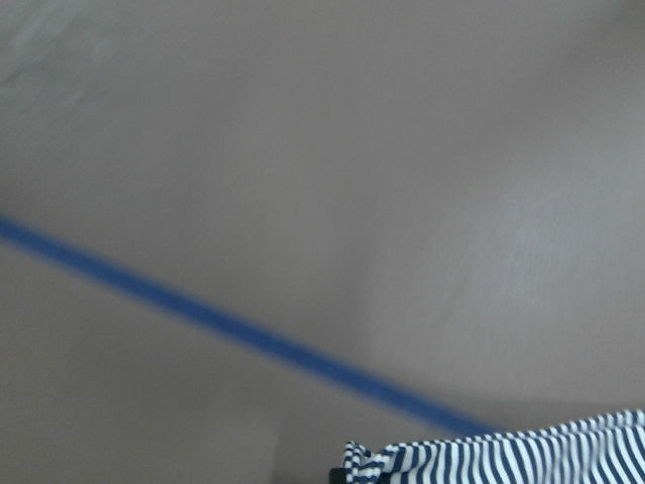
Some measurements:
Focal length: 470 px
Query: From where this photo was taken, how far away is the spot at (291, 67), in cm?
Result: 26.3
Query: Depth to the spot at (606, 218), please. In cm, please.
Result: 25.6
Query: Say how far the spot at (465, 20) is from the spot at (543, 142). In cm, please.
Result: 9.2
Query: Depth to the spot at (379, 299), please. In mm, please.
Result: 226
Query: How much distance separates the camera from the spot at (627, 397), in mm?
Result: 224
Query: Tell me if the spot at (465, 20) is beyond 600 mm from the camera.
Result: no
